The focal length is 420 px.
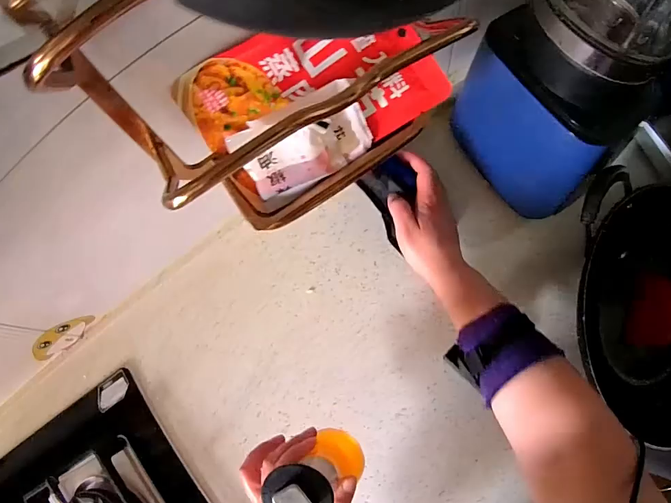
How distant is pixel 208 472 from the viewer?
0.479m

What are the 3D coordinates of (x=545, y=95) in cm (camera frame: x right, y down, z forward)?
(19.5, -14.5, 33.8)

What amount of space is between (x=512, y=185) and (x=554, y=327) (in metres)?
0.181

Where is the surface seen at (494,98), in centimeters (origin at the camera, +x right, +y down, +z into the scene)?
(16.3, -15.7, 39.3)

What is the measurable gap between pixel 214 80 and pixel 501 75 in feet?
0.876

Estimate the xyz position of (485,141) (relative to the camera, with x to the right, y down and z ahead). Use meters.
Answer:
(0.171, -0.126, 0.451)

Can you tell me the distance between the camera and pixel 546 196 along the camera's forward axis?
439 millimetres

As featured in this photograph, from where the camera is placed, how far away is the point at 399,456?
462 mm

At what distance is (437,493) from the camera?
449mm

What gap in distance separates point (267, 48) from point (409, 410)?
1.343 feet

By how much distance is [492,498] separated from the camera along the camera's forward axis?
0.442m

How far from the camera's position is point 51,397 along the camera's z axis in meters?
0.507

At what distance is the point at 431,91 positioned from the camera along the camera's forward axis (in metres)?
0.308

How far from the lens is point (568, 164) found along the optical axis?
37.0cm

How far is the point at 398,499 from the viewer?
0.449 m
